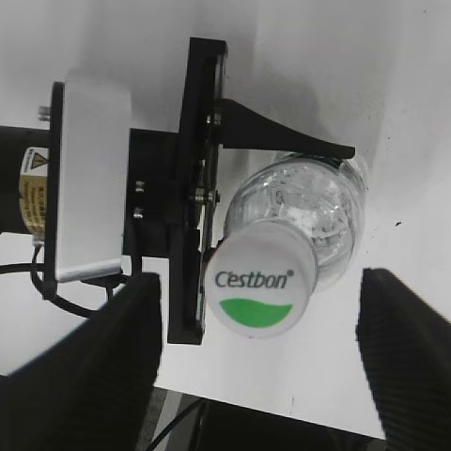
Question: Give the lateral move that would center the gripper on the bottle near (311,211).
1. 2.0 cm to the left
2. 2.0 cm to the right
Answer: 2.

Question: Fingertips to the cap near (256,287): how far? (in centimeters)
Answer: 0.5 cm

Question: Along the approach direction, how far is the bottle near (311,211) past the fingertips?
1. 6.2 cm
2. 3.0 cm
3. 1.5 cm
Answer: 1.

